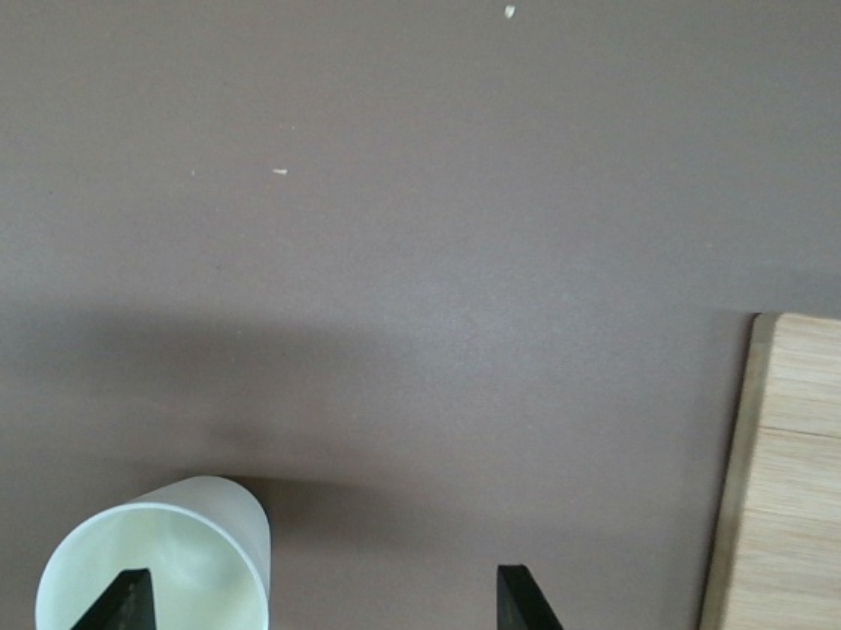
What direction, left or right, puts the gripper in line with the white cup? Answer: left
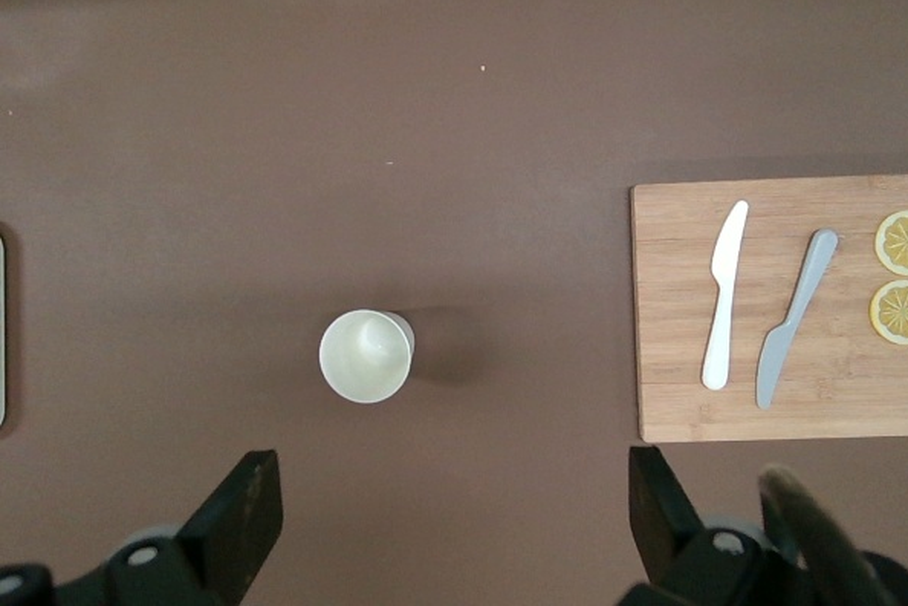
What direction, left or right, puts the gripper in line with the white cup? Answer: left
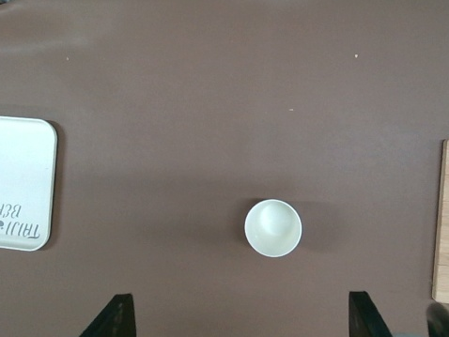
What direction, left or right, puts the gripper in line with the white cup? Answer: right
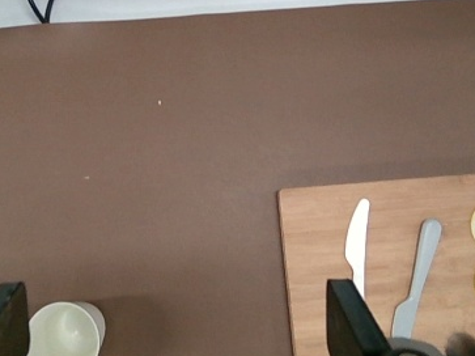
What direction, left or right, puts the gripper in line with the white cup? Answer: left
